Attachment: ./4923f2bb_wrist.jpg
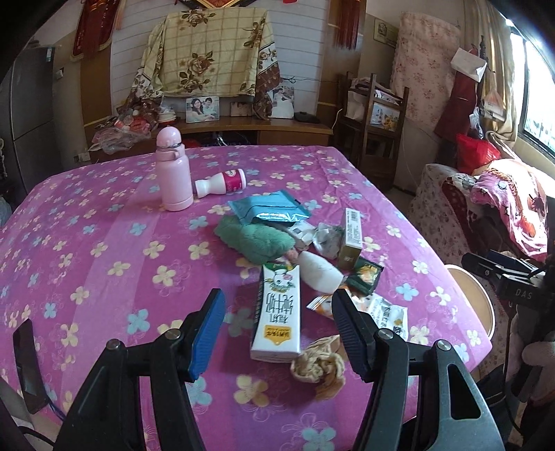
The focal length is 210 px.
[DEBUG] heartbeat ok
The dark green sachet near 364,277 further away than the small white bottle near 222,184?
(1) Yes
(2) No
(2) No
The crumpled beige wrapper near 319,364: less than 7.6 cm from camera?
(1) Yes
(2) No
(2) No
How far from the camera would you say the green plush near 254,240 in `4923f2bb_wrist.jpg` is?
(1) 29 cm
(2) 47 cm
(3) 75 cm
(1) 29 cm
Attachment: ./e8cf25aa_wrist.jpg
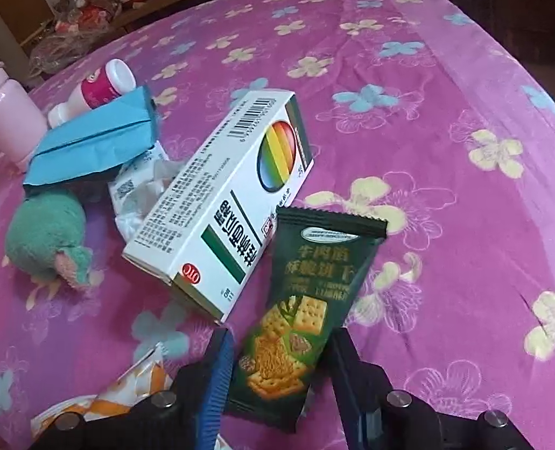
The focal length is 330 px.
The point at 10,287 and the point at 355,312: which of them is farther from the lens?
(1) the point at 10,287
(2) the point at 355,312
(1) the point at 10,287
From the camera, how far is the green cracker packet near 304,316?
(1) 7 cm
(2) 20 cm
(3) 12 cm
(3) 12 cm
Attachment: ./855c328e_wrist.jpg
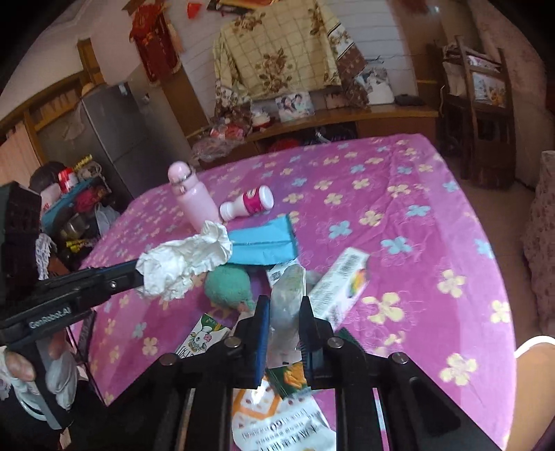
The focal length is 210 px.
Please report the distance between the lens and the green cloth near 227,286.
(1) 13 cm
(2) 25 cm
(2) 25 cm
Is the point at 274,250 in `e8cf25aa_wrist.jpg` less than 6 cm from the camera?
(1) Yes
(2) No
(2) No
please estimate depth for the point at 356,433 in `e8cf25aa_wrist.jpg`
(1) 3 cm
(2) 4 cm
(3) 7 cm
(3) 7 cm
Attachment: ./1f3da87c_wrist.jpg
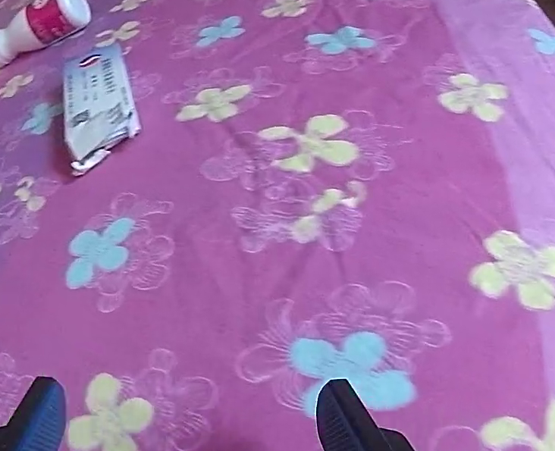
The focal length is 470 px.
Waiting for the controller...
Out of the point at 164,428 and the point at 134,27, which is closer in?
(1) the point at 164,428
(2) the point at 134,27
(1) the point at 164,428
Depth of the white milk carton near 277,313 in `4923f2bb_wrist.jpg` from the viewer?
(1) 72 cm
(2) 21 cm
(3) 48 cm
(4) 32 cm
(2) 21 cm
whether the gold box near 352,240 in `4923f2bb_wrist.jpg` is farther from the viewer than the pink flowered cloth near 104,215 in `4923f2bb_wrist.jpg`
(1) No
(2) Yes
(1) No
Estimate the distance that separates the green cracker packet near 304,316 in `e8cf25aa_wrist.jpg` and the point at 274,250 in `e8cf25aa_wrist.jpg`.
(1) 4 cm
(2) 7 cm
(1) 4 cm
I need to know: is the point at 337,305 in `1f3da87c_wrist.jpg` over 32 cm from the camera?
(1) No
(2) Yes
(1) No
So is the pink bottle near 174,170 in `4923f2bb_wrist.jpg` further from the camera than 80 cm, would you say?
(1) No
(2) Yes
(1) No
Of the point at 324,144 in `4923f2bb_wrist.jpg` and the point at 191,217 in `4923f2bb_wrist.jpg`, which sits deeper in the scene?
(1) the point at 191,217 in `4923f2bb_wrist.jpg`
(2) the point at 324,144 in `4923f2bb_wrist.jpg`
(2) the point at 324,144 in `4923f2bb_wrist.jpg`
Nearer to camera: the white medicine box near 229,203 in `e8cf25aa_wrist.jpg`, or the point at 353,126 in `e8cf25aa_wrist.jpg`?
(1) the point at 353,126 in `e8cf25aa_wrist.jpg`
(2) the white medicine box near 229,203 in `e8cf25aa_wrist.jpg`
(2) the white medicine box near 229,203 in `e8cf25aa_wrist.jpg`
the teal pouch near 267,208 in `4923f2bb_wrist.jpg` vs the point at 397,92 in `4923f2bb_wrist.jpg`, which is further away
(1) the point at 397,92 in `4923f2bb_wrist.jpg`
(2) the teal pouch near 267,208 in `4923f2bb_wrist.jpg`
(1) the point at 397,92 in `4923f2bb_wrist.jpg`
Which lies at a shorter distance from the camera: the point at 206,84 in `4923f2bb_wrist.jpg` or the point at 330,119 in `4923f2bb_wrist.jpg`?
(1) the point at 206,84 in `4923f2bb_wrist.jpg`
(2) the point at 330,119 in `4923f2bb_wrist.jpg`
(1) the point at 206,84 in `4923f2bb_wrist.jpg`
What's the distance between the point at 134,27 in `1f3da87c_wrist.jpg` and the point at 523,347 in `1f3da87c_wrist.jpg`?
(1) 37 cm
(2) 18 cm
(1) 37 cm
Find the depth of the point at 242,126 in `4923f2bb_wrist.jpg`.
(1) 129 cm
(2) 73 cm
(1) 129 cm
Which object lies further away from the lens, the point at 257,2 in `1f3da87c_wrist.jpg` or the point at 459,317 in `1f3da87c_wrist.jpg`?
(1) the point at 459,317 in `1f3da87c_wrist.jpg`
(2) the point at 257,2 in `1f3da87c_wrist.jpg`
(2) the point at 257,2 in `1f3da87c_wrist.jpg`
